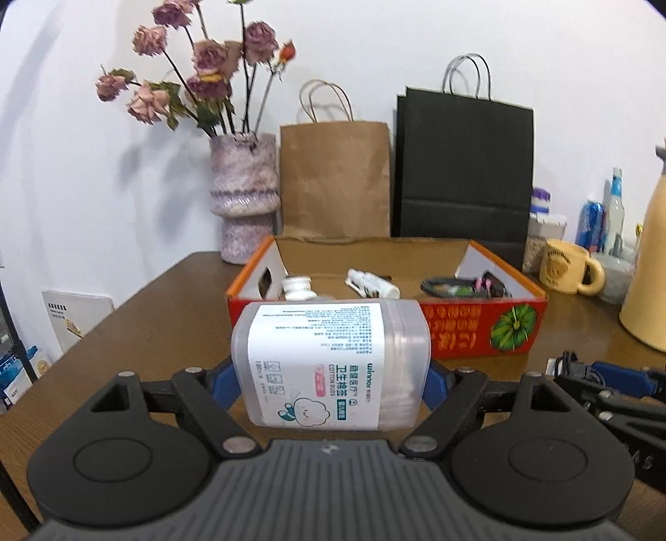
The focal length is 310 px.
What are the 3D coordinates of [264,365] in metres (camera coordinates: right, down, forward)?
(-0.026, 0.034, 0.114)

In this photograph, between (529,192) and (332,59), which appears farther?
(332,59)

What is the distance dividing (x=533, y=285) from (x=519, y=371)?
3.95 inches

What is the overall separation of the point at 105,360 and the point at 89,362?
25 mm

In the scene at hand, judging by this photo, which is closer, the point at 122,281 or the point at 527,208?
the point at 527,208

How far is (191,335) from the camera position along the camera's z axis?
0.343m

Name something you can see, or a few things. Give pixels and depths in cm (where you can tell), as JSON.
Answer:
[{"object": "clear cotton-swab box", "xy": [328, 363]}, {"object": "black paper bag", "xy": [463, 167], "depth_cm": 48.5}, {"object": "bundled cable", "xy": [461, 286]}, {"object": "red cardboard tray", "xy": [479, 328], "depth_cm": 28.6}, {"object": "brown paper bag", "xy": [335, 179], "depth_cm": 55.5}, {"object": "white cap", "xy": [295, 286], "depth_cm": 42.9}]

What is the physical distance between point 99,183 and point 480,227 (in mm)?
929

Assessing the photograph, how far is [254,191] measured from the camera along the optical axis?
521mm

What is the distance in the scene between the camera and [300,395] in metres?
0.117

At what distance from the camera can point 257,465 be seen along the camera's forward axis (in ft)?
0.171

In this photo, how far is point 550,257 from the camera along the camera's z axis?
0.473 metres

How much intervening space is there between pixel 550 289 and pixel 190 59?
894 mm

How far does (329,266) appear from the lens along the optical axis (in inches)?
19.94

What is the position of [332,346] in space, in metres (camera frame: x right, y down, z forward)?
(0.000, 0.025, 0.112)

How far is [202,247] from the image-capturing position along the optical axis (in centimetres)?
69.4

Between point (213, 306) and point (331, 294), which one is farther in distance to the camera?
point (331, 294)

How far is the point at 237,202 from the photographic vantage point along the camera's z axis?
0.518 meters
